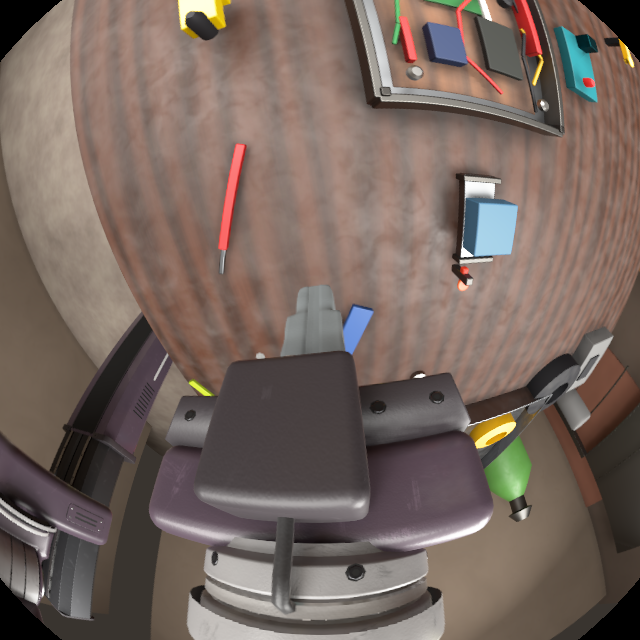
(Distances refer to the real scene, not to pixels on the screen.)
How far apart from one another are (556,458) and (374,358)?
2.140 meters

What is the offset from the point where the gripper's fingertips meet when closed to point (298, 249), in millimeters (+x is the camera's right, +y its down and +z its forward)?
(-25, -77, 138)

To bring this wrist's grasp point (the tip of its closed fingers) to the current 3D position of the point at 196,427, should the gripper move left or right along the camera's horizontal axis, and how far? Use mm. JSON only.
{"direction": "left", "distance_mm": 38}

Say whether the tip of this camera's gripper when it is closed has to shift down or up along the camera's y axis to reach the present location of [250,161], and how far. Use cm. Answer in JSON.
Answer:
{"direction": "up", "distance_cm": 16.6}

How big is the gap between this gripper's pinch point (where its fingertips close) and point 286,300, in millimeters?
189

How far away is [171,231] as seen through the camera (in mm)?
270

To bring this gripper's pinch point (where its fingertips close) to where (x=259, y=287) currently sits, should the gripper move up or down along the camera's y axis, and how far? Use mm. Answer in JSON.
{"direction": "up", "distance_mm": 34}

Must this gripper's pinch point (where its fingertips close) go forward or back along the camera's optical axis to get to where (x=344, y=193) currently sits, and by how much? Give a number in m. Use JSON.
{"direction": "forward", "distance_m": 0.098}

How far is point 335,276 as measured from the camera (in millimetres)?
320

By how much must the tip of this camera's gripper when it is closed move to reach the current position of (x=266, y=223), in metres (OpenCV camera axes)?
(-0.062, -0.105, 0.117)

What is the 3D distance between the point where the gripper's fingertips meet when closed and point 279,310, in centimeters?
20.0

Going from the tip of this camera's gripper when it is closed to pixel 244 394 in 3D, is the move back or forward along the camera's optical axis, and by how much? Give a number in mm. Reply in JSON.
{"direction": "back", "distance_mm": 109}

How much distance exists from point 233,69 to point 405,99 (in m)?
0.185

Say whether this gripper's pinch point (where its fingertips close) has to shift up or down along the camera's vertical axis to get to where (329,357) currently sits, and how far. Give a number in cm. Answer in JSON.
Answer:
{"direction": "down", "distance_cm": 1.8}

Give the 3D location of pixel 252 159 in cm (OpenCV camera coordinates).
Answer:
(-7.5, -17.7, 22.7)

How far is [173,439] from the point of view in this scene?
2.51 inches

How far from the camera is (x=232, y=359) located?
40.9 cm

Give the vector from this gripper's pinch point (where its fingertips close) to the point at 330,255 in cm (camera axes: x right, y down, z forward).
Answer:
(1.4, -7.0, 14.4)

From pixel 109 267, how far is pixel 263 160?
4.566ft

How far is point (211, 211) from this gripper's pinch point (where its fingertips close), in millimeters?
205
